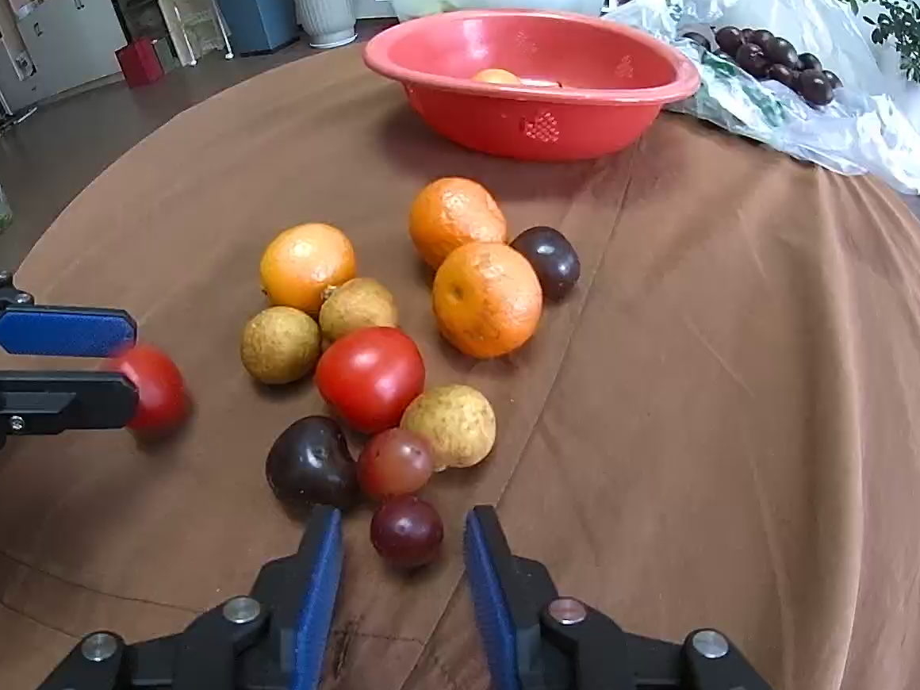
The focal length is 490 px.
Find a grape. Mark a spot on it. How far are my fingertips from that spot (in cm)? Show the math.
Where the fingertips would meet: at (405, 529), depth ≈ 12.9 cm
Grape: at (397, 463), depth ≈ 11.8 cm
Ahead = object depth − fingertip depth = 11.8 − 12.9 = -1.1 cm
Right of the fingertips ≈ -0.2 cm
Down from the fingertips ≈ -2.0 cm
Distance = √(ahead² + right² + down²) = √((-1.1)² + (-0.2)² + (-2.0)²) = 2.3 cm
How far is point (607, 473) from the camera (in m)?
0.137
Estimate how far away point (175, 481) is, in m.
0.154
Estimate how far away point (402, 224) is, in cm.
21.5
